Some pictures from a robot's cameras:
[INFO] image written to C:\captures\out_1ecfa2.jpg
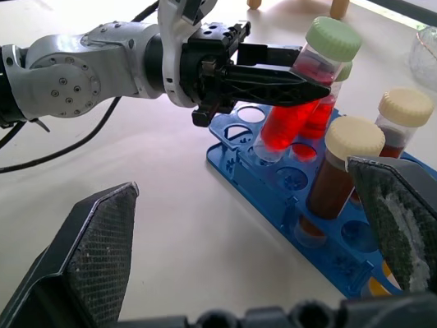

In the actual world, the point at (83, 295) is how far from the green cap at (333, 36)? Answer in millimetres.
204 millimetres.
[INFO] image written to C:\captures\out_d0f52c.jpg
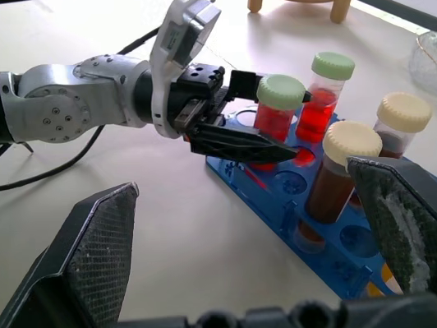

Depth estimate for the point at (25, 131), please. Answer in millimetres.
243 millimetres.
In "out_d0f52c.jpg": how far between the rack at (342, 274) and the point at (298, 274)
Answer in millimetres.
42 millimetres.
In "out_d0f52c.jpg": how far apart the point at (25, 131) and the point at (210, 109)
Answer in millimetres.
143 millimetres.
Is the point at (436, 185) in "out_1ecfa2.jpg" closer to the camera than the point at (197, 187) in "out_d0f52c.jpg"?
Yep.
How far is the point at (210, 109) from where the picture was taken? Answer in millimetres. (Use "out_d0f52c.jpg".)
261 millimetres.
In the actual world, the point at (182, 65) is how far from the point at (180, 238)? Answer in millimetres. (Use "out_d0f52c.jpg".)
139 millimetres.
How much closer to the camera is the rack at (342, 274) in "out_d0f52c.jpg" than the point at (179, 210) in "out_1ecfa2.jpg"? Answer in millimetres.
68 millimetres.
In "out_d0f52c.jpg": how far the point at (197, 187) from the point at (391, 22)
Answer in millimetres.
622 millimetres.
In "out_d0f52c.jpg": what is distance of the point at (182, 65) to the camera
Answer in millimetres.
225 millimetres.
